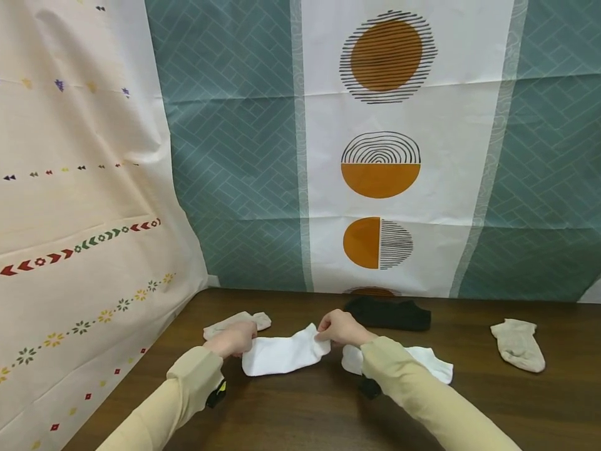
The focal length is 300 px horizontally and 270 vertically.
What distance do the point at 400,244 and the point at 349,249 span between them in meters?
0.112

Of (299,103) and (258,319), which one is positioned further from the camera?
(258,319)

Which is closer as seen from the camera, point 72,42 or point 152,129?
point 72,42

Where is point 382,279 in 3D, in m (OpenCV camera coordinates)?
(0.197, 0.143, 0.707)

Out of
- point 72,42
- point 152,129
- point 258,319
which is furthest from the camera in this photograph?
point 258,319

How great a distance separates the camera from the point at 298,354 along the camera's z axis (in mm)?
546

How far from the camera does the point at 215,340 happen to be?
0.448 m

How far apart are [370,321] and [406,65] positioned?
545 mm

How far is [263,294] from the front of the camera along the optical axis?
790mm

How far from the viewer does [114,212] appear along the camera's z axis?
570mm

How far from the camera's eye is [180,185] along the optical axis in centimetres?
63.9

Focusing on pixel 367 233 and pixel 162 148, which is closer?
pixel 162 148

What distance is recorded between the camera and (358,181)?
61.1 centimetres

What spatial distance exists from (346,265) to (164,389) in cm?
44.9

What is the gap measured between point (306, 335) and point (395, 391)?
22.9 cm

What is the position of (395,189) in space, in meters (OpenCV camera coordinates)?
(0.191, -0.081, 0.594)

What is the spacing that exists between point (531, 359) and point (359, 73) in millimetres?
632

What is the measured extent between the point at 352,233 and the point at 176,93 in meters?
0.475

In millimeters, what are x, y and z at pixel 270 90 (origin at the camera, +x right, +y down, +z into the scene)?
(-57, -280, 552)

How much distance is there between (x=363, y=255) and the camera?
679 mm

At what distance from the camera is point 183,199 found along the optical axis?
656 millimetres

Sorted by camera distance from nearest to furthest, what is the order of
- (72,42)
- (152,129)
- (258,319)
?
(72,42), (152,129), (258,319)

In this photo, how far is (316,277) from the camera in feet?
2.375
